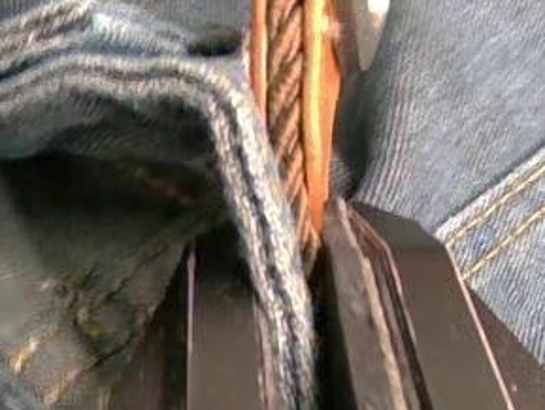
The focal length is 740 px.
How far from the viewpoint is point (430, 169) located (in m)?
0.12

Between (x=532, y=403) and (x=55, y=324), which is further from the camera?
(x=55, y=324)

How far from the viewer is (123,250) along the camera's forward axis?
0.11 m

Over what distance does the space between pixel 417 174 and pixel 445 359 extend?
61 mm

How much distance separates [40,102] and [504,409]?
2.11 inches

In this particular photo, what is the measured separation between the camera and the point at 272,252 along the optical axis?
0.227 feet

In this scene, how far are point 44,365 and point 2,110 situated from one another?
0.122ft

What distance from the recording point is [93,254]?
0.11 meters

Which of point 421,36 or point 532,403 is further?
point 421,36

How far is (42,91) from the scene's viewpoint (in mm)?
76

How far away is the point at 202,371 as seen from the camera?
0.204 ft

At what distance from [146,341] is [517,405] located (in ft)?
0.10

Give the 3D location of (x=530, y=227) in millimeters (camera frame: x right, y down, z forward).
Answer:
(41, 4, 123)

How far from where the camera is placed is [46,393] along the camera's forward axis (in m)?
0.10

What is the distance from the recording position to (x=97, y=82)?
7.4 centimetres

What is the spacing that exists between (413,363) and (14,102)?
49 mm

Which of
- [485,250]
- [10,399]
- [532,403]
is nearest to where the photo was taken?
[532,403]

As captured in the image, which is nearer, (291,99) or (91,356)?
(291,99)

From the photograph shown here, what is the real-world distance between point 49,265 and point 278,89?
4.9 cm

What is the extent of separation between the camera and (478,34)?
14.6 cm

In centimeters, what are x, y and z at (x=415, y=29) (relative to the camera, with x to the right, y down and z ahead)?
(2.6, -3.3, 14.4)

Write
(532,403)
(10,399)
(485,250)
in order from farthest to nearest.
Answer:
(485,250) > (10,399) > (532,403)

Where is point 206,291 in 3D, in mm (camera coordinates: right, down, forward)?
(-6, 8, 69)
